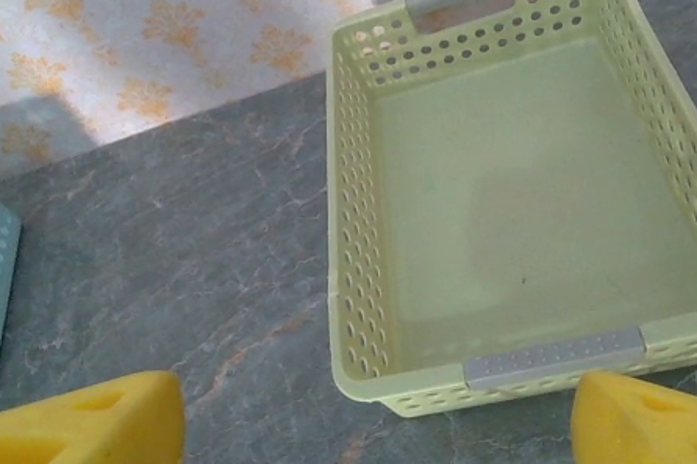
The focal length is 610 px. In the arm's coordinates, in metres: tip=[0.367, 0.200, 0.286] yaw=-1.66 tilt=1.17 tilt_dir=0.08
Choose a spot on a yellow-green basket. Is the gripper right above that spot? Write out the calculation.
Yellow-green basket: pixel (347, 194)
Where the gripper would land: below the image
Offset right in the image ≈ -0.095 m
Offset up in the image ≈ 0.202 m
Image right, in the arm's axes = (cos(yaw), sin(yaw)) = (cos(-1.66), sin(-1.66)) = (-0.089, -0.996)
Image up, in the arm's axes = (-sin(yaw), cos(yaw)) = (0.996, -0.089)
Move = offset right × image right + offset up × image up = -0.095 × (-0.089, -0.996) + 0.202 × (0.996, -0.089) = (0.210, 0.077) m
New position = tip + move = (0.367, 0.200) + (0.210, 0.077) = (0.577, 0.277) m
Distance to move = √(0.210² + 0.077²) = 0.224 m
Lined up (within 0.02 m)? 0.224 ≥ 0.02, so no
